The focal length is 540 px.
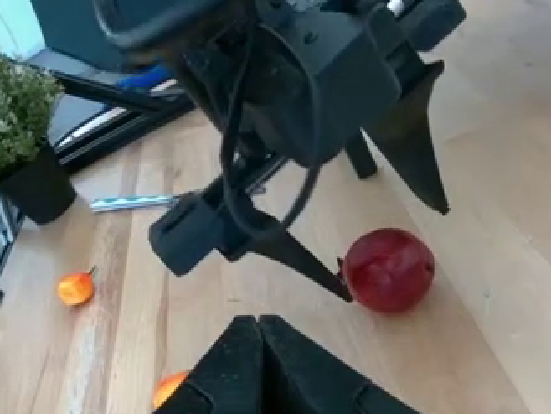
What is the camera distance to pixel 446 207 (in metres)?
0.299

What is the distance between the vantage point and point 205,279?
1.361ft

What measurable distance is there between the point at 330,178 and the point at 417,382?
0.674 ft

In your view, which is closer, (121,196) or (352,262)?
(352,262)

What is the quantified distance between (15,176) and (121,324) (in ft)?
0.865

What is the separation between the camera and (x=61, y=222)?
2.017ft

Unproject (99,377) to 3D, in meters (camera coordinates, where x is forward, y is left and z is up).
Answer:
(0.376, 0.129, -0.125)

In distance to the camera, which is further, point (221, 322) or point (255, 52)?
point (221, 322)

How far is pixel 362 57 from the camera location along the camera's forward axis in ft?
0.663

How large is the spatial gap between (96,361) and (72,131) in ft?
1.537

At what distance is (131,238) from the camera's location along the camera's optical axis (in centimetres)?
51.3

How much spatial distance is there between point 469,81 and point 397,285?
0.245 meters

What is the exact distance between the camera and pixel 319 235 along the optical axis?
1.311 feet

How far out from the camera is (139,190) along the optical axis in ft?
1.927

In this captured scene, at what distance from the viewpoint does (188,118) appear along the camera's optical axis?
26.84 inches

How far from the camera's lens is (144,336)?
390mm

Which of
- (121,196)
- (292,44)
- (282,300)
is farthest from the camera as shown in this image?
(121,196)

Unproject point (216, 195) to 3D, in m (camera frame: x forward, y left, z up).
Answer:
(0.255, 0.028, 0.005)

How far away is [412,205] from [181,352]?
186mm

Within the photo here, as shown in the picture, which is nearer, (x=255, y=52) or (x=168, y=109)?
(x=255, y=52)

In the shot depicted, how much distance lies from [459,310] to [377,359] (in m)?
0.050

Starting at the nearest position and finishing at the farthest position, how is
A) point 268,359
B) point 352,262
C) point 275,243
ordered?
point 268,359
point 275,243
point 352,262

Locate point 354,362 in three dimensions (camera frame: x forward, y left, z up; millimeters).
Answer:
(301, -42, -86)
